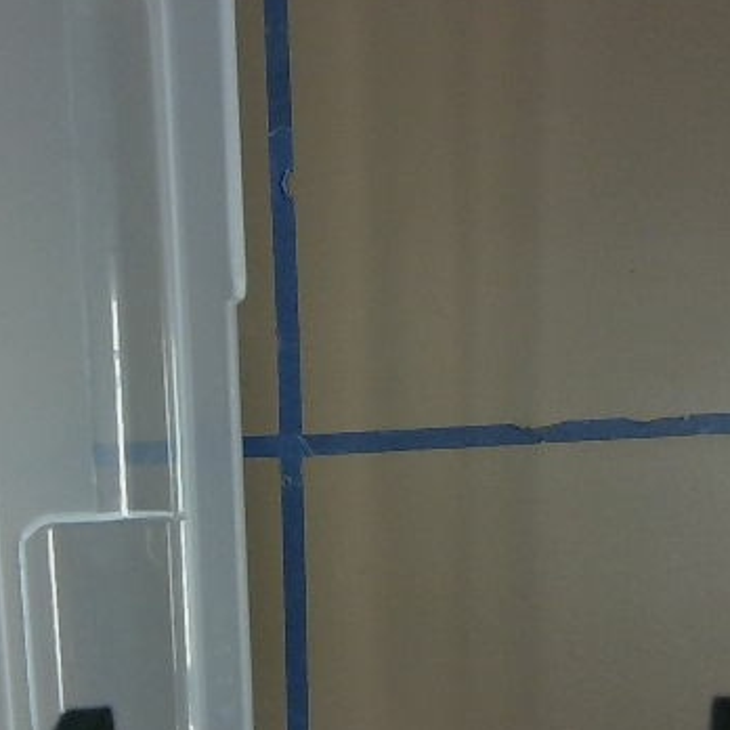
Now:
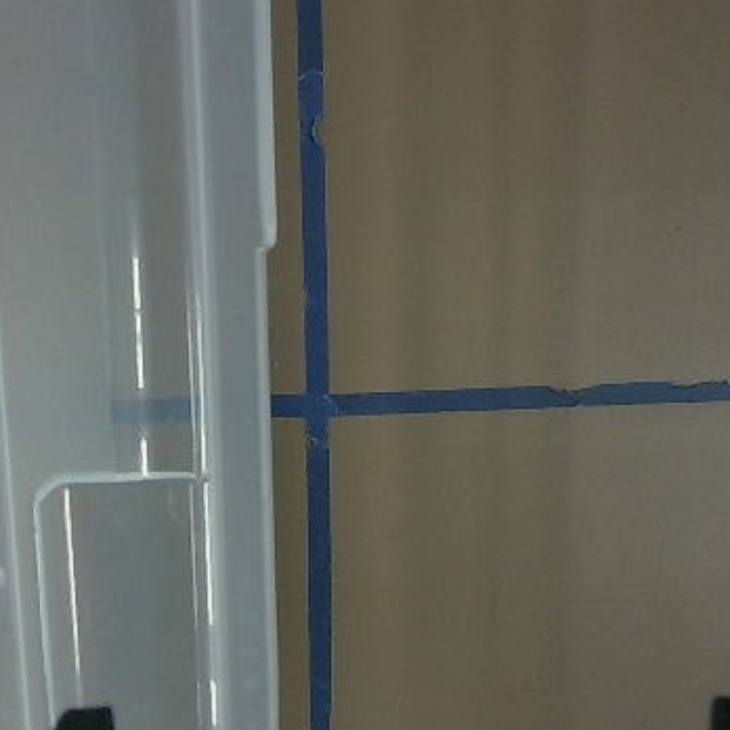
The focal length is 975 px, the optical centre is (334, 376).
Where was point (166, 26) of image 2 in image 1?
[143, 91]
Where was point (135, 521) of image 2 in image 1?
[117, 559]
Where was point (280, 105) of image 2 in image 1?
[250, 163]
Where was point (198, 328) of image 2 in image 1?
[175, 374]
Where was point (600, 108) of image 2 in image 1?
[554, 161]
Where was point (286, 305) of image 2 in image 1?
[259, 350]
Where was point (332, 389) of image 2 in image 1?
[305, 429]
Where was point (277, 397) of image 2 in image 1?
[250, 438]
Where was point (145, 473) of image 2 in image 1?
[125, 512]
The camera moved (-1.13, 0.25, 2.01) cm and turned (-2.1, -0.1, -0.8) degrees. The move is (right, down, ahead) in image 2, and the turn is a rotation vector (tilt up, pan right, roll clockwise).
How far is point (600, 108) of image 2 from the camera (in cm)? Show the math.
Same point in image 1: (554, 161)
Lens distortion: small
Corrected for the turn = (554, 161) rotated by (2.1, 0.1, 0.8) degrees = (561, 126)
Shift in x = 561 - 600 = -39 px
Pixels from centre = 561 - 334 = 227 px
Depth = (focal length * move right - pixels from centre * move ahead) / shift = (975 * (-1.13) - 227 * 2.01) / (-39) = (-1101.75 - 456.27) / (-39) = -1558.02 / (-39) = 39.9 cm
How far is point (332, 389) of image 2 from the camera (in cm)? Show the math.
Same point in image 1: (305, 429)
Lens distortion: small
Corrected for the turn = (305, 429) rotated by (2.1, 0.1, 0.8) degrees = (306, 393)
Shift in x = 306 - 332 = -26 px
Pixels from centre = 306 - 334 = -28 px
Depth = (focal length * move right - pixels from centre * move ahead) / shift = (975 * (-1.13) - (-28) * 2.01) / (-26) = (-1101.75 - (-56.28)) / (-26) = -1045.47 / (-26) = 40.2 cm
